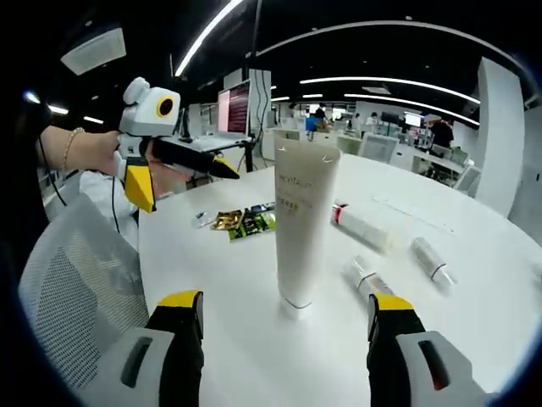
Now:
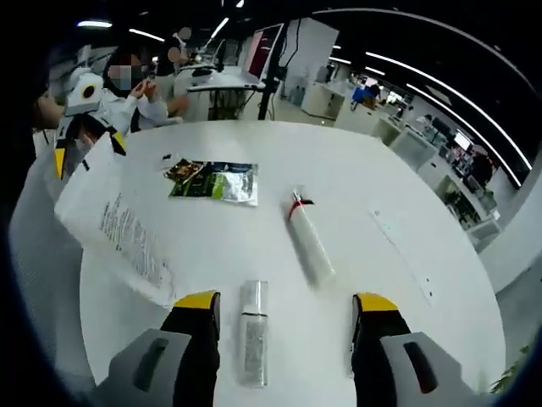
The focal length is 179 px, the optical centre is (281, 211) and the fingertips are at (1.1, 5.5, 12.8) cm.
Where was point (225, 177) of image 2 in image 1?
[269, 214]
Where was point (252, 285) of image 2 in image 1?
[352, 262]
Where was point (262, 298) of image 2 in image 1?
[364, 266]
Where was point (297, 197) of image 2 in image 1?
[335, 206]
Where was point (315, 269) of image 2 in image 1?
[376, 243]
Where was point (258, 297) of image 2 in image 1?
[361, 265]
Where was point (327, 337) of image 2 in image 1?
[412, 279]
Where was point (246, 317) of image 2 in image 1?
[365, 280]
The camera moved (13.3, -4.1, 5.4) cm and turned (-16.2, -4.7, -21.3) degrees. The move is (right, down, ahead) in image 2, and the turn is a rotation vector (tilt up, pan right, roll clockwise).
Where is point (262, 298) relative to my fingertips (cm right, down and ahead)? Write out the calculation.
Match in image 1: (364, 266)
Lens distortion: too large to triangulate
Depth by eye ≈ 17.8 cm
Right of the camera ≈ -2.1 cm
Down from the camera ≈ 9.5 cm
From the fingertips = (right, down, depth) - fingertips = (-2.1, 9.5, 17.8) - (1.1, 5.5, 12.8) = (-3.2, 4.0, 5.0) cm
Is that point where the fingertips would close? no
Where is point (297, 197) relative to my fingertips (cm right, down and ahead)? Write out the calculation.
Match in image 1: (335, 206)
Lens distortion: small
Without the rotation = (335, 206) rotated by (16.2, 4.7, 21.3) degrees = (361, 179)
Parallax in x = 361 - 297 = 64 px
Pixels from centre = 361 - 281 = 80 px
Depth = (focal length * move right - pixels from centre * move ahead) / parallax = (179 * 13.3 - 80 * 5.4) / 64 = (2380.7 - 432) / 64 = 1948.7 / 64 = 30.4 cm
Right of the camera = (x - centre x) * depth / focal length = (297 - 281) * 30.4 / 179 = 2.7 cm
Down from the camera = (y - centre y) * depth / focal length = (197 - 211) * 30.4 / 179 = -2.4 cm
From the fingertips = (right, down, depth) - fingertips = (2.7, -2.4, 30.4) - (1.1, 5.5, 12.8) = (1.6, -7.9, 17.6) cm
Is that point where the fingertips would close? no
